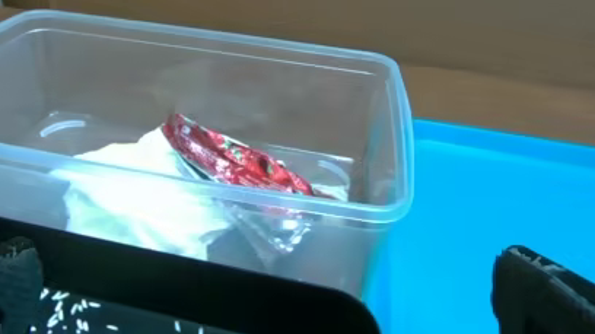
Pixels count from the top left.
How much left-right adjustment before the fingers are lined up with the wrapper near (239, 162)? Left 2.0 centimetres
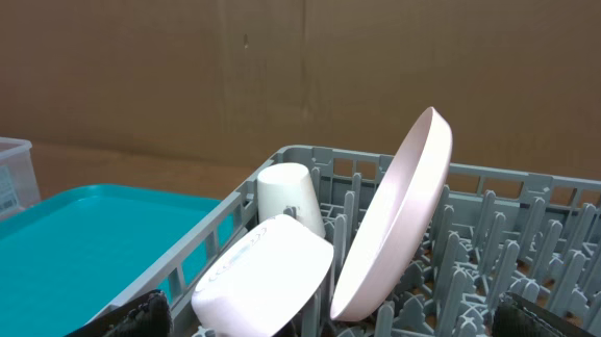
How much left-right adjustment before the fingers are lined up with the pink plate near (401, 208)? Right 3.8 centimetres
